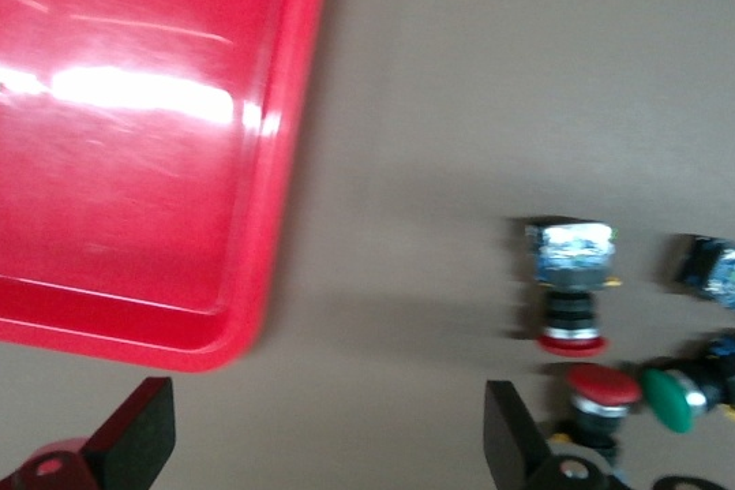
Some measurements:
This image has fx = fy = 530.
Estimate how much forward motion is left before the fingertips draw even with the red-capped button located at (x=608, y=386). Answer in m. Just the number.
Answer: 0.138
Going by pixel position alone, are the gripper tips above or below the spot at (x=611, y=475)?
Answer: above
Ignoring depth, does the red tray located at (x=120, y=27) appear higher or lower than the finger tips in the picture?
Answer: higher
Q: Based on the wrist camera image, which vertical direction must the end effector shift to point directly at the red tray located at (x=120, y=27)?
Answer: up
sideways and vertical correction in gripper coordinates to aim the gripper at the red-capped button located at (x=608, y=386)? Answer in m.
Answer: 0.153 to the right, then 0.052 down
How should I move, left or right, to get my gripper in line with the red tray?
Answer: left
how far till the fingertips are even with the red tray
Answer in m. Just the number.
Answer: 0.140
